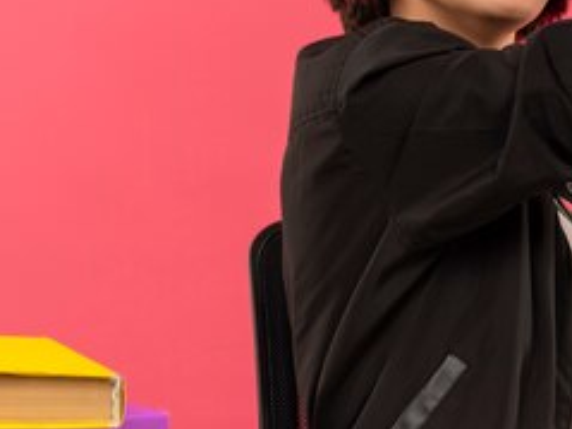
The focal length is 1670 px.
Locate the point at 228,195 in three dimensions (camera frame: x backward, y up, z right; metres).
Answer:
(-2.81, 0.03, -0.09)

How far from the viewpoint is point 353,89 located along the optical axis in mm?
1647

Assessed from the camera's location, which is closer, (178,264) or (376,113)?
(376,113)

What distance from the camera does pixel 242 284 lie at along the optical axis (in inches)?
110

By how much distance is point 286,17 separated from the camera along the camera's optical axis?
9.34 feet

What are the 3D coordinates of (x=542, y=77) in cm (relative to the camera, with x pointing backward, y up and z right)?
(-156, 13, 24)

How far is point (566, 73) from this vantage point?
1549 millimetres

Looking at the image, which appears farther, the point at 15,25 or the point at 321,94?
the point at 15,25

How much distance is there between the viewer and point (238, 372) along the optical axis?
2.80 metres

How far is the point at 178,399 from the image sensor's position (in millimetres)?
2789

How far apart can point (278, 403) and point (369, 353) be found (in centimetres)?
13

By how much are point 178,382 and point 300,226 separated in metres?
1.10

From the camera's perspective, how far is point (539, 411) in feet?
5.36

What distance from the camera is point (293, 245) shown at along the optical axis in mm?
1770

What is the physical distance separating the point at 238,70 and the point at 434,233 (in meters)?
1.25

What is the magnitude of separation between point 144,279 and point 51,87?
35 cm

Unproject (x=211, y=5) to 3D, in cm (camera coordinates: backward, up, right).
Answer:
(-285, 35, -12)

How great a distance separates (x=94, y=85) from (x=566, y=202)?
1.13m

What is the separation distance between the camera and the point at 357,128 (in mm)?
1656

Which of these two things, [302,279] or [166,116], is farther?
[166,116]

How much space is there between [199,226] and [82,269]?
204 mm
